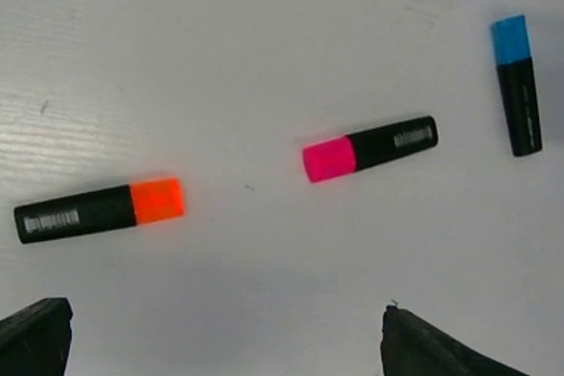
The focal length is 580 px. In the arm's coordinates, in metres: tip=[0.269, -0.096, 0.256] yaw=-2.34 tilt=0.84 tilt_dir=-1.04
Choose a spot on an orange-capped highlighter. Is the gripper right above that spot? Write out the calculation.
Orange-capped highlighter: at (139, 202)
Going straight down, the gripper lands at: (132, 245)
Gap right in the image ≈ 0.004 m
Gap up in the image ≈ 0.029 m
Image right, in the arm's axes = (cos(yaw), sin(yaw)) = (cos(-2.34), sin(-2.34)) = (-0.696, -0.718)
Image up, in the arm's axes = (-sin(yaw), cos(yaw)) = (0.718, -0.696)
Move = gap right * image right + gap up * image up = 0.004 * (-0.696, -0.718) + 0.029 * (0.718, -0.696) = (0.018, -0.023) m
Target = tip + move = (0.269, -0.096) + (0.018, -0.023) = (0.287, -0.119) m
Distance to move = sqrt(0.018^2 + (-0.023)^2) = 0.029 m
Lined up (within 0.02 m)? 0.029 >= 0.02, so no
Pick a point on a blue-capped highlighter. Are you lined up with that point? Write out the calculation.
Blue-capped highlighter: at (510, 32)
Going straight down, the gripper lands at: (132, 245)
Gap right in the image ≈ 0.279 m
Gap up in the image ≈ 0.157 m
Image right, in the arm's axes = (cos(yaw), sin(yaw)) = (cos(-2.34), sin(-2.34)) = (-0.696, -0.718)
Image up, in the arm's axes = (-sin(yaw), cos(yaw)) = (0.718, -0.696)
Move = gap right * image right + gap up * image up = 0.279 * (-0.696, -0.718) + 0.157 * (0.718, -0.696) = (-0.081, -0.310) m
Target = tip + move = (0.269, -0.096) + (-0.081, -0.310) = (0.188, -0.406) m
Distance to move = sqrt((-0.081)^2 + (-0.310)^2) = 0.320 m
Lined up (within 0.02 m)? 0.320 >= 0.02, so no
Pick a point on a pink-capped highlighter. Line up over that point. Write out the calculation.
Pink-capped highlighter: at (357, 151)
Going straight down, the gripper lands at: (132, 245)
Gap right in the image ≈ 0.155 m
Gap up in the image ≈ 0.065 m
Image right, in the arm's axes = (cos(yaw), sin(yaw)) = (cos(-2.34), sin(-2.34)) = (-0.696, -0.718)
Image up, in the arm's axes = (-sin(yaw), cos(yaw)) = (0.718, -0.696)
Move = gap right * image right + gap up * image up = 0.155 * (-0.696, -0.718) + 0.065 * (0.718, -0.696) = (-0.061, -0.157) m
Target = tip + move = (0.269, -0.096) + (-0.061, -0.157) = (0.208, -0.253) m
Distance to move = sqrt((-0.061)^2 + (-0.157)^2) = 0.168 m
Lined up to begin with (within 0.02 m)? 0.168 >= 0.02, so no
